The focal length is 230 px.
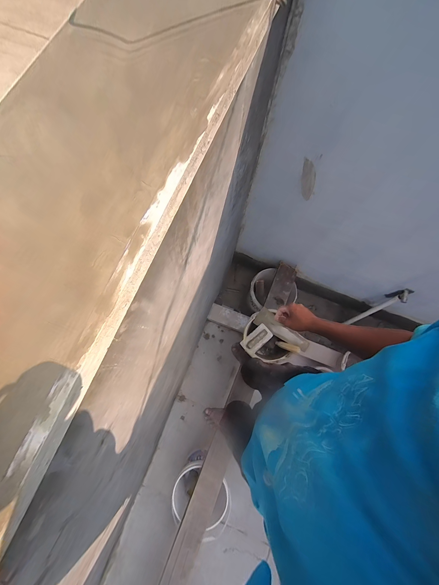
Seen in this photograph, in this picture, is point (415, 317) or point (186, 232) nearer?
point (186, 232)

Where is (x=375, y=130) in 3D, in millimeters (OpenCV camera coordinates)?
(422, -438, 643)

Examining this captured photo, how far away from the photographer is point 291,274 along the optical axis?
1.40 metres

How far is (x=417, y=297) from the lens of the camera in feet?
4.37

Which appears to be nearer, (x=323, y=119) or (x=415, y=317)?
(x=323, y=119)

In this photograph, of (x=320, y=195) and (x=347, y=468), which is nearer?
(x=347, y=468)

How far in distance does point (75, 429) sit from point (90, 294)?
0.620ft

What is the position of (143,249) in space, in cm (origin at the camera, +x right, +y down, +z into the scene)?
(-7.6, -4.3, 23.0)

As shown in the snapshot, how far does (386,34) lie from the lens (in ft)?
1.25

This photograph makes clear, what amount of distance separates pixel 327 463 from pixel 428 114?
2.534 feet

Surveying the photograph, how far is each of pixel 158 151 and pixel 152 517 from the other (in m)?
1.89

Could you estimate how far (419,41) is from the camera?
36.4 cm

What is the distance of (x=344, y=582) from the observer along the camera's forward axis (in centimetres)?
13.6

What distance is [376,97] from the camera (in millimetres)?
542

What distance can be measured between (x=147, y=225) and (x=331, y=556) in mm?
293

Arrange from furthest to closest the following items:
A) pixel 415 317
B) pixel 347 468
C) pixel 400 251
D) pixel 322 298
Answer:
pixel 322 298
pixel 415 317
pixel 400 251
pixel 347 468

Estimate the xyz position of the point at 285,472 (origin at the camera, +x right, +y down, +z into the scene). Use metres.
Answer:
(0.067, 0.182, 0.233)

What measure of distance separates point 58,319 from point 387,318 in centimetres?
198.5

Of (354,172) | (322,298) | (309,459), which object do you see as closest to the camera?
(309,459)

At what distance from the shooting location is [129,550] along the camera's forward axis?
1284 millimetres

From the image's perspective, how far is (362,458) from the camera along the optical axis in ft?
0.59

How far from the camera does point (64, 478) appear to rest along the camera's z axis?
294 mm

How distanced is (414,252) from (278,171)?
0.79 meters
